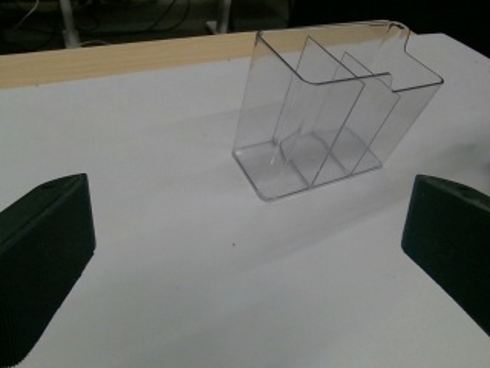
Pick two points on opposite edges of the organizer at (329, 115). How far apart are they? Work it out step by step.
Physical size ~ 13.4 cm
Edges: (239, 117), (426, 104)
Size in the image = sqrt((426 - 239)**2 + (117 - 104)**2) = 187 px
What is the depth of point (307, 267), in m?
0.217
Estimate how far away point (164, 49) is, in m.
0.408
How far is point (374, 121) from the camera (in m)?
0.227
